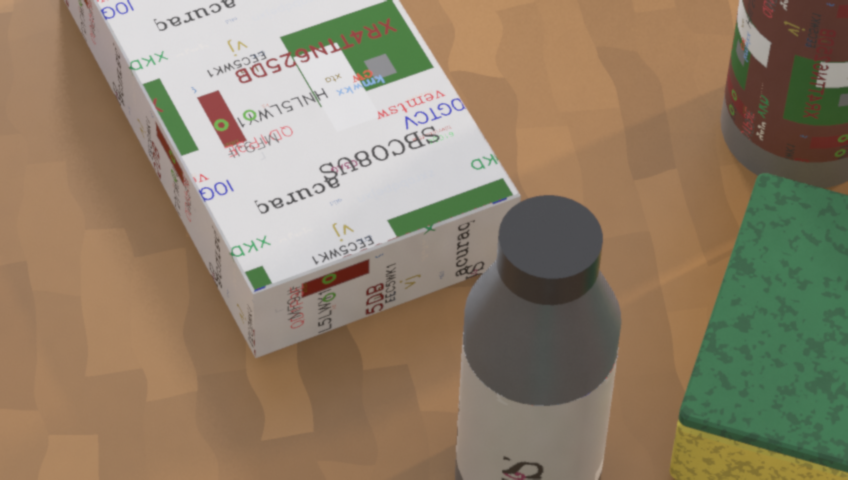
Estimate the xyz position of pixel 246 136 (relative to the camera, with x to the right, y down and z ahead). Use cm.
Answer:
(-5.9, -3.4, 97.5)

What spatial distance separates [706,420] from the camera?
0.91 meters

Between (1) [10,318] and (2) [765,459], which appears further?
(1) [10,318]

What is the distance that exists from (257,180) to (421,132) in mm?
58

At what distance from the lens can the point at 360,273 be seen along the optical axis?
95.6cm

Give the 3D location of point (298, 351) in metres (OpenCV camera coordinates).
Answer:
(-0.042, 0.037, 0.969)

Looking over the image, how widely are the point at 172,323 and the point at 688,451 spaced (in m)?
0.18

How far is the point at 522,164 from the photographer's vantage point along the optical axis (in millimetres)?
1019

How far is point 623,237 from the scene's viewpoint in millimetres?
1001

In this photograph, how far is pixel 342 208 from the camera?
958mm

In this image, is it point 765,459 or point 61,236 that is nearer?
point 765,459

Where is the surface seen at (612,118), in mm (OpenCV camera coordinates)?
(66, -43, 1032)

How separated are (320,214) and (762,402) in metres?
0.16

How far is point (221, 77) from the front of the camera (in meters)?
0.99

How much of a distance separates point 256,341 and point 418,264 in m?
0.06

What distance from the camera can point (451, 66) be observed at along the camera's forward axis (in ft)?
3.43

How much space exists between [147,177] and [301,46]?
0.232ft

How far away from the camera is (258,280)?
940 mm

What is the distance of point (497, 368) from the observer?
33.79 inches

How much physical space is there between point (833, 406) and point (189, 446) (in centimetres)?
20.7
